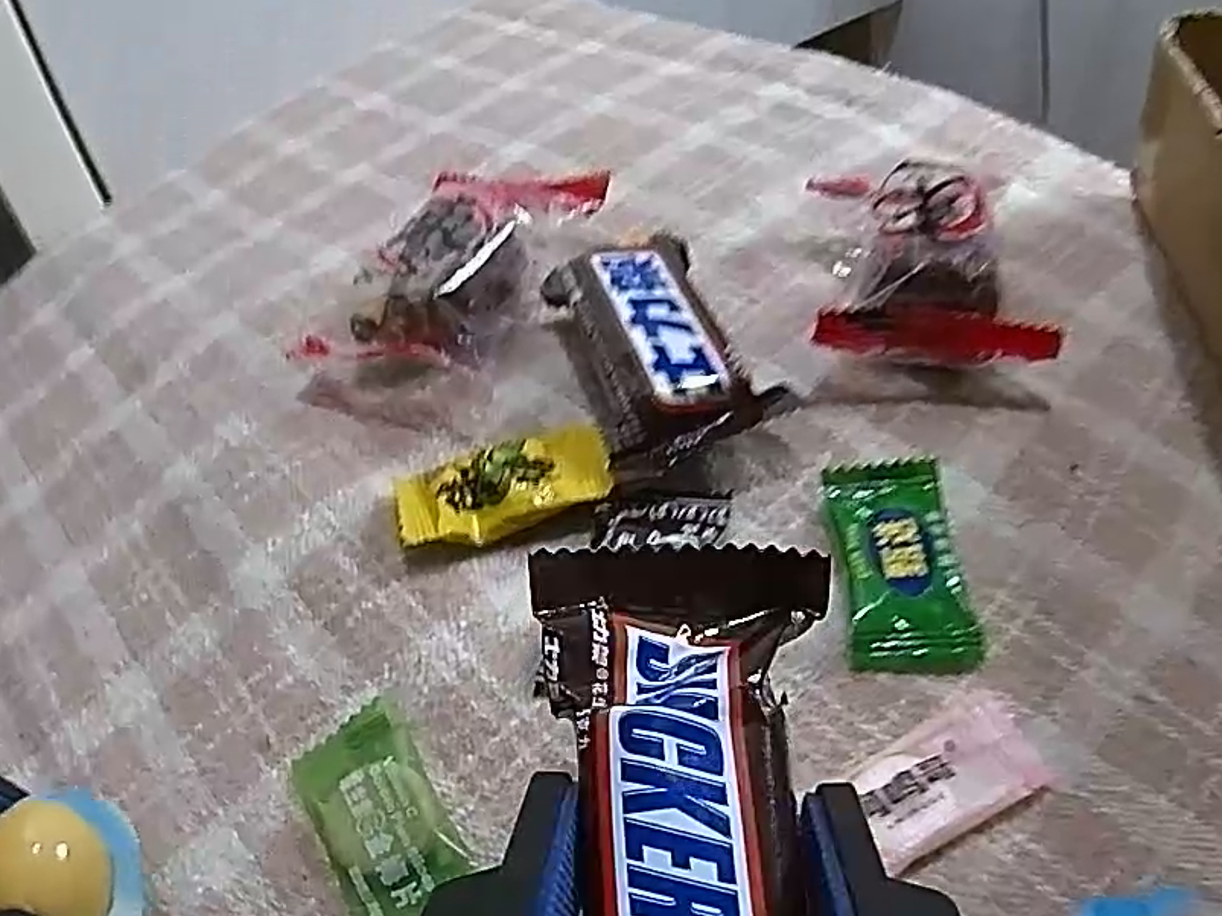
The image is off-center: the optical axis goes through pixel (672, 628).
Question: Camera-frame coordinates of the pink packet (x right, y down, z forward), in millimetres?
Answer: 44, 33, 146

Question: camera frame is x right, y down, z forward. where is the jelly cup, in millimetres?
Answer: -101, 44, 120

Question: Where would the yellow candy be in the camera's coordinate system (x right, y down, z forward)? Give x, y, z in millimetres.
Answer: -36, -17, 190

